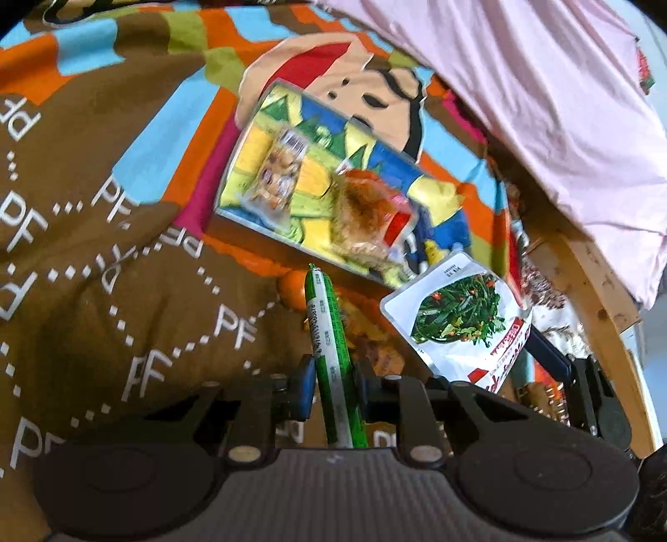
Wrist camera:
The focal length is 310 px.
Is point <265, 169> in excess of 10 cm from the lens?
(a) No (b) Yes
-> b
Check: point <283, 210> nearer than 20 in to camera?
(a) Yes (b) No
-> a
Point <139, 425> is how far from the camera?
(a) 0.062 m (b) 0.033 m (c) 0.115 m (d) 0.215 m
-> a
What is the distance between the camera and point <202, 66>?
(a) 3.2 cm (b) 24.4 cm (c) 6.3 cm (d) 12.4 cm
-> b
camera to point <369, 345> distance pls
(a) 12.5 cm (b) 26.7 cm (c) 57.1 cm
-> b
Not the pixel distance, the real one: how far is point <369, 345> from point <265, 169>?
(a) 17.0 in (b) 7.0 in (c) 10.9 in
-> b
